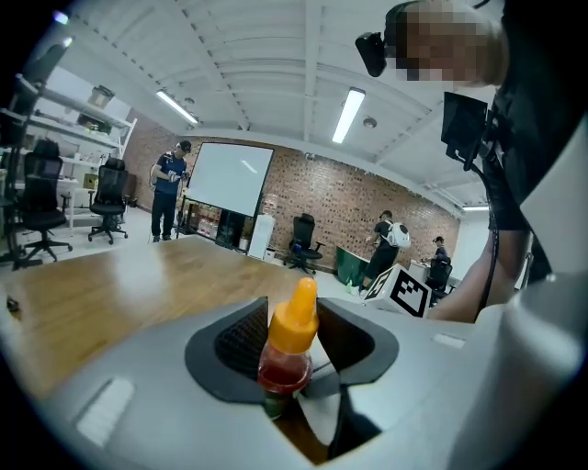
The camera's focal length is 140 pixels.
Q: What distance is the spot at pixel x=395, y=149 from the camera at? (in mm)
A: 2023
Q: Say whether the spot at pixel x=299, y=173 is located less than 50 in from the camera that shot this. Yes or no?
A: no
